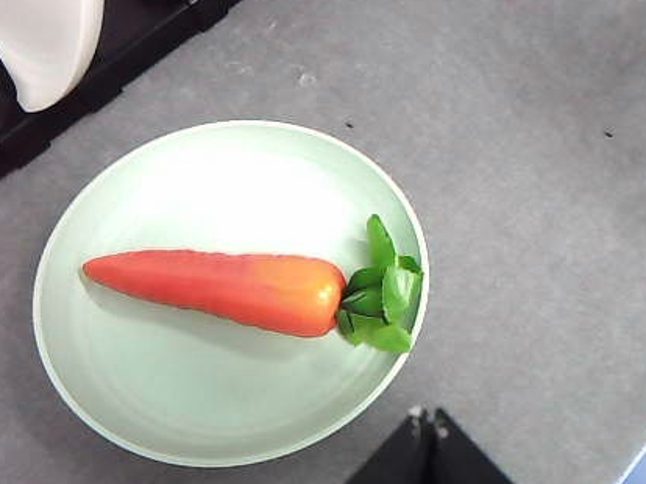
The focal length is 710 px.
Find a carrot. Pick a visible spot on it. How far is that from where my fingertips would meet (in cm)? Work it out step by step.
Where the fingertips would meet: at (427, 432), depth ≈ 13.3 cm
Carrot: at (272, 292), depth ≈ 35.6 cm
Forward = object depth - fingertip depth = 35.6 - 13.3 = 22.3 cm
Right of the fingertips ≈ -7.8 cm
Down from the fingertips ≈ -2.5 cm
Total distance = √(forward² + right² + down²) = √(22.3² + (-7.8)² + (-2.5)²) = 23.8 cm
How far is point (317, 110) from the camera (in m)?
0.457
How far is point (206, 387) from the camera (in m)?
0.364
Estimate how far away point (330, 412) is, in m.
0.354
